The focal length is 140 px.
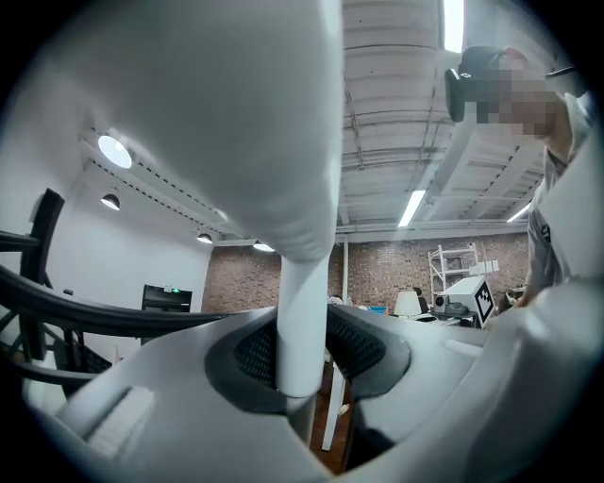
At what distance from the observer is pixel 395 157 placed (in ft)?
5.769

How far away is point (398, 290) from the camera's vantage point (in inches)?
113.33

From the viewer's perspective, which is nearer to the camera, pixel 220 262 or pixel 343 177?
pixel 343 177

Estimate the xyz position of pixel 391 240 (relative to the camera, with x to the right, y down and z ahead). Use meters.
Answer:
(2.324, 0.067, 3.334)

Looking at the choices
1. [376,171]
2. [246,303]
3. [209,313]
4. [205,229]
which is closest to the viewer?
[209,313]

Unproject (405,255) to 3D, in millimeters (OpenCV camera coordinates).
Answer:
(2586, 442, 3076)

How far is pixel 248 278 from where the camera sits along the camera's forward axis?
455.2 centimetres

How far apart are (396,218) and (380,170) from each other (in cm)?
191.7

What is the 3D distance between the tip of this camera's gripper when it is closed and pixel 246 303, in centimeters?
496.6

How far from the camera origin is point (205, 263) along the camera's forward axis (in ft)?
17.224

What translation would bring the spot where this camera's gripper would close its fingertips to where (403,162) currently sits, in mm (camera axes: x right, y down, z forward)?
(1603, -1239, 1705)

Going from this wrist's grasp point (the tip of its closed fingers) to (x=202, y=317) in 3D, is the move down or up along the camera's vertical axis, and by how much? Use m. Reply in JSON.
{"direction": "down", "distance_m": 0.250}

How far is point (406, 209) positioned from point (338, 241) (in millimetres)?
2023

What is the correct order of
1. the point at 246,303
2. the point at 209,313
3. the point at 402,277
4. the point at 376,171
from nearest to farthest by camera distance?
1. the point at 209,313
2. the point at 376,171
3. the point at 402,277
4. the point at 246,303

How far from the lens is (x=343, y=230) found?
356.6cm

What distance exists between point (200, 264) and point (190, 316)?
5.986 meters

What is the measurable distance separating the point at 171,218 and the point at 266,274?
391.0 centimetres

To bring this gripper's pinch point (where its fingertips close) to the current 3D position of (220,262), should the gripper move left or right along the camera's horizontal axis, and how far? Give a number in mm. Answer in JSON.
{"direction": "left", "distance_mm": 3331}

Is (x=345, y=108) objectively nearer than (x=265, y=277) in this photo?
Yes

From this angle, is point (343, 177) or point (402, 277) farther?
point (402, 277)

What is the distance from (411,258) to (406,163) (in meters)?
2.307

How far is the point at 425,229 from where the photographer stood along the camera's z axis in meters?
3.017

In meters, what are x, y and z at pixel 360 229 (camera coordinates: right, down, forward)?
(1.457, -0.195, 3.388)

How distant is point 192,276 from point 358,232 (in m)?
6.128

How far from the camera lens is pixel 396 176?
2120 mm

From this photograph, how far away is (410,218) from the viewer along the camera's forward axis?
2225 millimetres

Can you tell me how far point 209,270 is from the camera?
5.430 m
